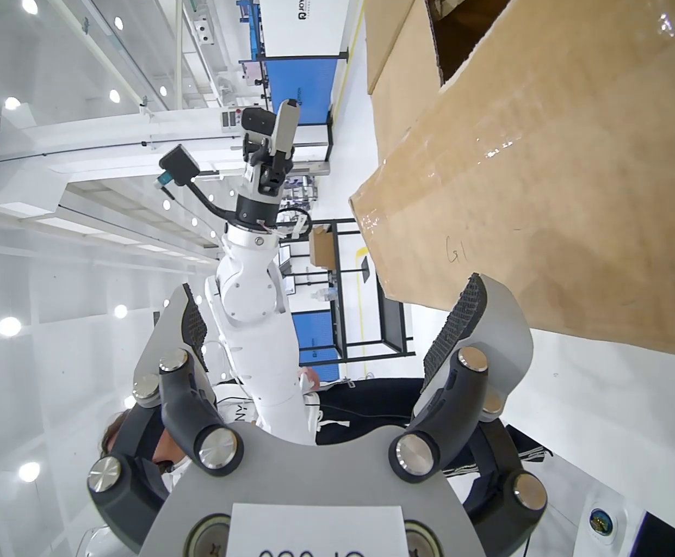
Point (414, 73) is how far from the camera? Around 21.4 cm
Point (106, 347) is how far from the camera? Around 416.6 cm
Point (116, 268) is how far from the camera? Around 444.2 cm
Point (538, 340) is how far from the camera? Around 30.4 cm
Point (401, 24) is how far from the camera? Around 20.4 cm
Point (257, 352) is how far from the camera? Around 38.5 cm
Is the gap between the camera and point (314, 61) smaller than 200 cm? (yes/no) No
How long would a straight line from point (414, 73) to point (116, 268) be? Around 589.1 cm
